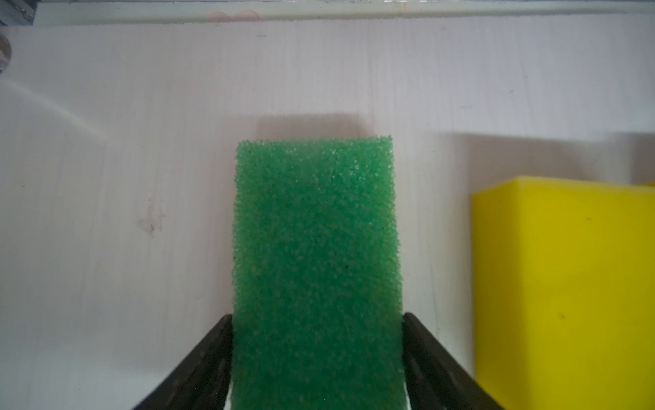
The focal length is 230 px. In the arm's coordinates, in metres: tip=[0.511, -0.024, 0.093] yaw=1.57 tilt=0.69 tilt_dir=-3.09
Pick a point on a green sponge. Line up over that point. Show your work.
Green sponge: pixel (317, 319)
Going straight down, the gripper lands at: (317, 330)
Error right in the image ≈ 0.001 m
Error up in the image ≈ 0.007 m
Image right, in the arm's axes = (cos(yaw), sin(yaw)) = (cos(1.57), sin(1.57)) = (0.001, 1.000)
Image up, in the arm's axes = (-sin(yaw), cos(yaw)) = (-1.000, 0.001)
Move = error right × image right + error up × image up = 0.001 × (0.001, 1.000) + 0.007 × (-1.000, 0.001) = (-0.007, 0.001) m
Target = tip + move = (0.511, -0.024) + (-0.007, 0.001) = (0.504, -0.023) m
Length of the move = √((-0.007)² + 0.001²) = 0.007 m
Lined up before moving (within 0.02 m)? 0.007 < 0.02, so yes
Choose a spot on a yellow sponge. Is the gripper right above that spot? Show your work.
Yellow sponge: pixel (565, 236)
Going straight down, the gripper lands at: (317, 330)
Error right in the image ≈ 0.090 m
Error up in the image ≈ 0.034 m
Image right, in the arm's axes = (cos(yaw), sin(yaw)) = (cos(1.57), sin(1.57)) = (0.001, 1.000)
Image up, in the arm's axes = (-sin(yaw), cos(yaw)) = (-1.000, 0.001)
Move = error right × image right + error up × image up = 0.090 × (0.001, 1.000) + 0.034 × (-1.000, 0.001) = (-0.034, 0.090) m
Target = tip + move = (0.511, -0.024) + (-0.034, 0.090) = (0.477, 0.066) m
Length of the move = √((-0.034)² + 0.090²) = 0.096 m
Lined up (within 0.02 m)? 0.096 ≥ 0.02, so no
